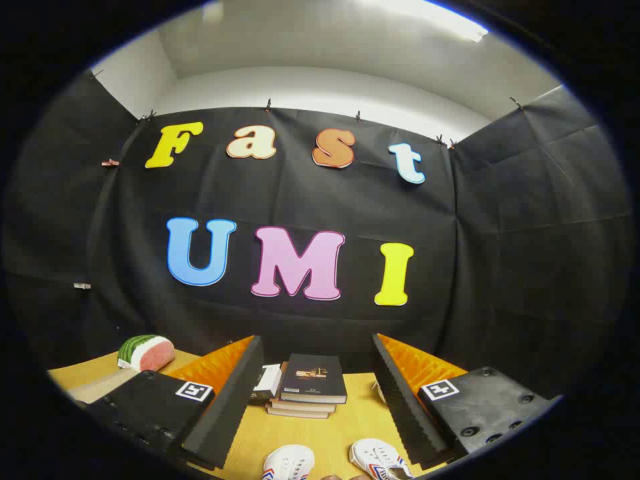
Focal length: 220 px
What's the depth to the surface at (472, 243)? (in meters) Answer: 1.011 meters.
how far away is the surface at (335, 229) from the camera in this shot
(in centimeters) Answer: 98.0 centimeters.
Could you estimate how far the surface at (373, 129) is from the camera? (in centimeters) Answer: 118.4 centimeters.
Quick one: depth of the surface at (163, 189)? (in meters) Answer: 0.895 meters.
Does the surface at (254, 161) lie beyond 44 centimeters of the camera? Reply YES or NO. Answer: YES.
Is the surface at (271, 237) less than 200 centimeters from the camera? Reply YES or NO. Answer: YES.
